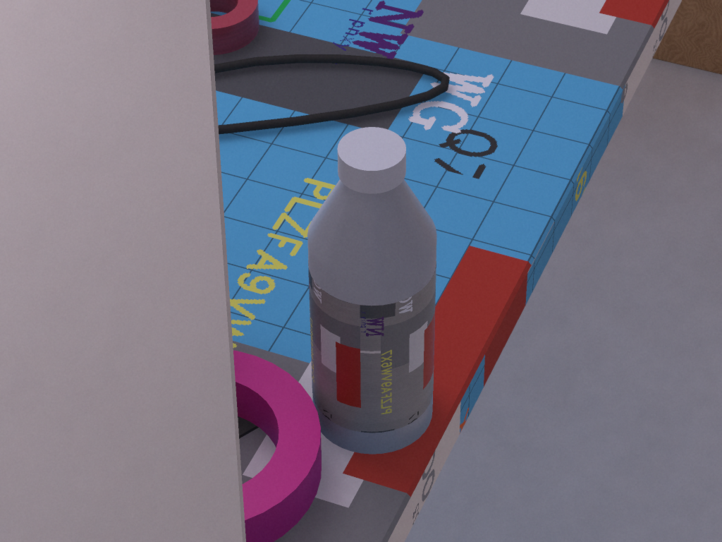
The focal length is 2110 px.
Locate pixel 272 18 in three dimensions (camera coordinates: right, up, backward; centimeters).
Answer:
(-5.3, 15.2, -126.9)

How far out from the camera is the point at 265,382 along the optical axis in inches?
39.73

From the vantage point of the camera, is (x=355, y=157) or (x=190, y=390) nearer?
(x=190, y=390)

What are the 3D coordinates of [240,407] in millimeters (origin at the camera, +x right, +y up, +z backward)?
(-59, -66, -1020)

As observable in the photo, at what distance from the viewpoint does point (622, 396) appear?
2091 mm

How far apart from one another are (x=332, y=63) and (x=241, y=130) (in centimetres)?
8.1

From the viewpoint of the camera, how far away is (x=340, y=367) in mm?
975

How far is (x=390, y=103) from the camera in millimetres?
1196

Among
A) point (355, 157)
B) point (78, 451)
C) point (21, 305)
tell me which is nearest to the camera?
point (21, 305)

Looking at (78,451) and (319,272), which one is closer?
(78,451)

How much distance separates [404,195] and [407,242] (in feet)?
0.068

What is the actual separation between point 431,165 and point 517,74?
0.097 metres

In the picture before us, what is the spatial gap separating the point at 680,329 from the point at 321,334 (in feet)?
4.061

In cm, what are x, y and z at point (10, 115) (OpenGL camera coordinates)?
(-10.0, 4.4, -59.8)

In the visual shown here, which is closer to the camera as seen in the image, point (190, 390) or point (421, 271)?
point (190, 390)

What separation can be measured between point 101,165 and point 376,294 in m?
0.318

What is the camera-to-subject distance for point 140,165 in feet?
2.119

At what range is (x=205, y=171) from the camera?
66.8cm

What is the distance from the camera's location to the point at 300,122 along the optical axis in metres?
1.187

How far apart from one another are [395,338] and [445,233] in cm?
17.6

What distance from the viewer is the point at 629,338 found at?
7.058 ft

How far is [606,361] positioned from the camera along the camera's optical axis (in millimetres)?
2127

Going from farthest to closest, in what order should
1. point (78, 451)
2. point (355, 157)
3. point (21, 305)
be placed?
point (355, 157) > point (78, 451) > point (21, 305)
